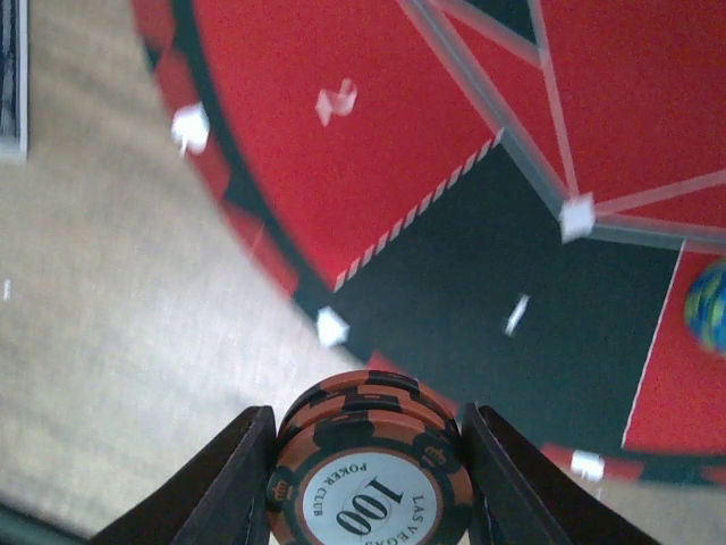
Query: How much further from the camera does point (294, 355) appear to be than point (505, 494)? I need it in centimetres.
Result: 11.9
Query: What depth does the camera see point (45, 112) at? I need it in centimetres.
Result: 17.0
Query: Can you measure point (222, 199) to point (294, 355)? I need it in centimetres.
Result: 7.0
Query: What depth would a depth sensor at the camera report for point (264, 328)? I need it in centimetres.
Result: 18.4
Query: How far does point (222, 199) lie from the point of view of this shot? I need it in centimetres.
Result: 17.4
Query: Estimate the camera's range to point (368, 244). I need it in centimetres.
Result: 17.6
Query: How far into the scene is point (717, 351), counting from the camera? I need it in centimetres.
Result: 18.3
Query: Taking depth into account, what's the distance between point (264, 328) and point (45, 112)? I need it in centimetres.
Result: 12.0
